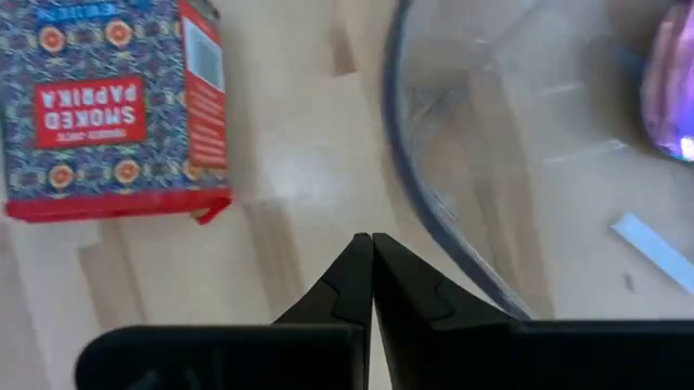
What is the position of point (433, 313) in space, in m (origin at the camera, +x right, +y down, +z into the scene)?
(0.016, 0.021, 0.063)

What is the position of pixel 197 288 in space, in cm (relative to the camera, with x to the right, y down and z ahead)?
(-6.5, 4.2, 15.6)

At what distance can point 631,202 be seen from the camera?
0.466ft

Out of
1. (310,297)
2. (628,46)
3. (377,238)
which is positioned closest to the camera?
(310,297)

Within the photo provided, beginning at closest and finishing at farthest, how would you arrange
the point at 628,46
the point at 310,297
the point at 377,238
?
the point at 310,297 < the point at 377,238 < the point at 628,46

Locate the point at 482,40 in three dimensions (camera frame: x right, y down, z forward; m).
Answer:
(0.057, -0.063, 0.145)

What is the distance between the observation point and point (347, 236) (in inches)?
5.94

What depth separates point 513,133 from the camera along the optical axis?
145 millimetres

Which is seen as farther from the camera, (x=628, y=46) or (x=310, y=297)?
(x=628, y=46)

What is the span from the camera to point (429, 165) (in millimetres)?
148

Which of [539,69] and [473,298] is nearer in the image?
[473,298]

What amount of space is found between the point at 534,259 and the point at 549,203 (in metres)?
0.024

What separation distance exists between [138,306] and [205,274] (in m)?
0.035

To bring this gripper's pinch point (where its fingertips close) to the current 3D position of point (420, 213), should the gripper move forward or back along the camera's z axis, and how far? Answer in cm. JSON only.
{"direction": "forward", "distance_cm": 3.9}

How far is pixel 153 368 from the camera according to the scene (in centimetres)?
3.6

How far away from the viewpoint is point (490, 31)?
145mm

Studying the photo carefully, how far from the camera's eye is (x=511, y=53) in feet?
0.473

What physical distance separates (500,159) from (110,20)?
14.9 cm

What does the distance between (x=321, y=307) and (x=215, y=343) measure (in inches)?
1.21

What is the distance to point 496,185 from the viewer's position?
14.6 centimetres

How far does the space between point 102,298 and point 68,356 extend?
32 millimetres

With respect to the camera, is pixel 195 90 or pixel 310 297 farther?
pixel 195 90

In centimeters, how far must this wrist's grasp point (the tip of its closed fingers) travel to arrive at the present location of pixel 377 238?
0.7

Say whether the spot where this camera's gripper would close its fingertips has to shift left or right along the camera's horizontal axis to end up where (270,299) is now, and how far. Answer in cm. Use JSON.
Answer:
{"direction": "left", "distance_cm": 4.3}

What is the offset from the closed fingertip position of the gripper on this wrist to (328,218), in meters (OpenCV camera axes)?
(-0.018, -0.008, 0.042)

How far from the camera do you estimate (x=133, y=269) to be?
158 mm

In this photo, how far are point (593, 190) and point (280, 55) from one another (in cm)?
14.2
